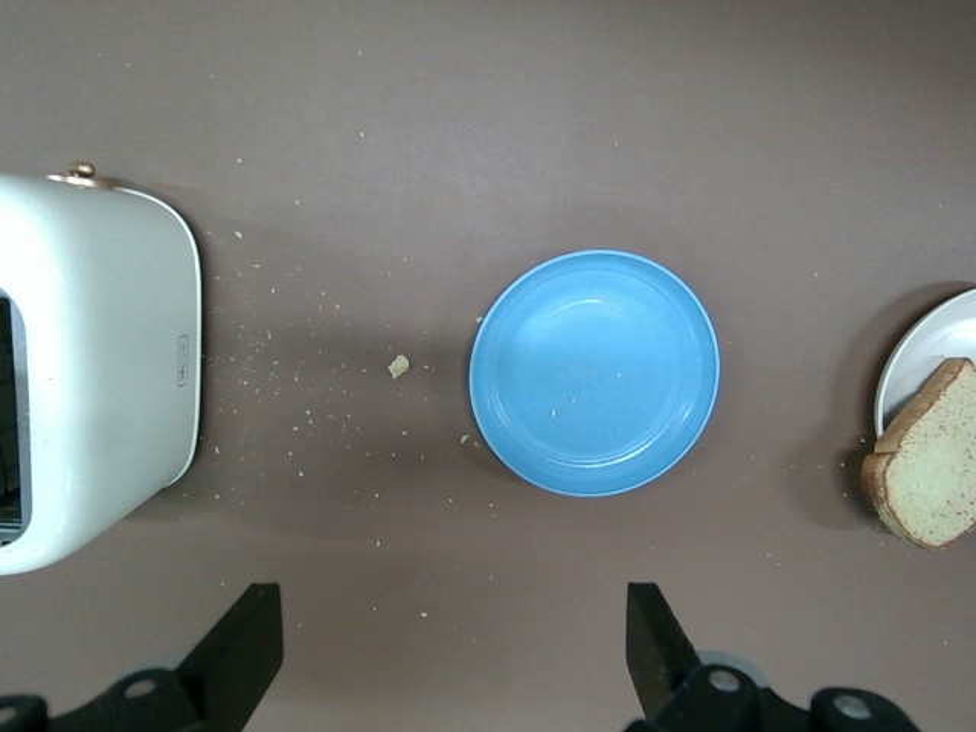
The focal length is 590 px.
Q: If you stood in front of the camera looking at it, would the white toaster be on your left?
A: No
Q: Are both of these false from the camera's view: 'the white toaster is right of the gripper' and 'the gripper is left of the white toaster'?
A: Yes
